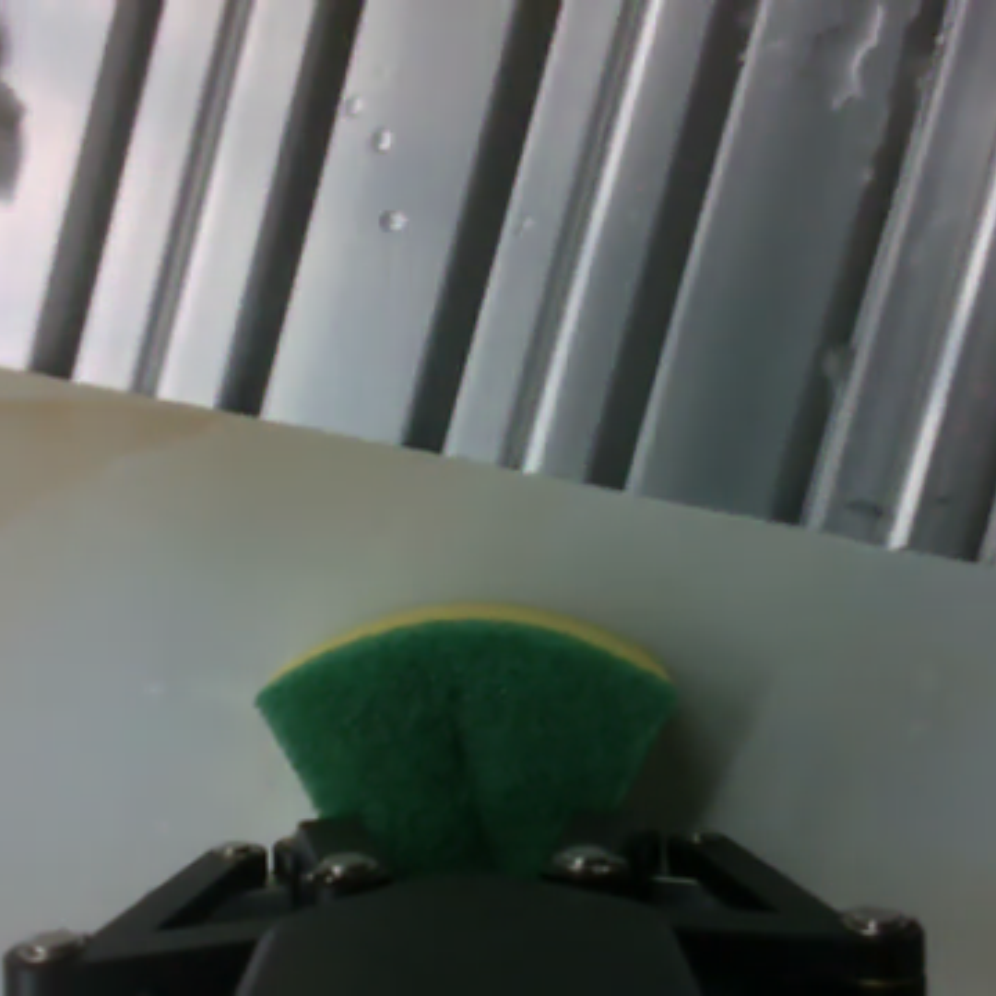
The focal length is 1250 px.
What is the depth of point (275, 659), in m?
0.266
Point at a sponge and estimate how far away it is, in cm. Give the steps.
Position in the image: (463, 720)
Endpoints: (280, 741), (651, 741)
Span in the image = 651 - 280 = 371 px
Actual span ≈ 5.4 cm
Depth = focal length · actual span / span in the image = 1250 · 5.4 / 371 = 18.2 cm
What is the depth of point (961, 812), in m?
0.268
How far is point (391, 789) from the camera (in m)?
0.173
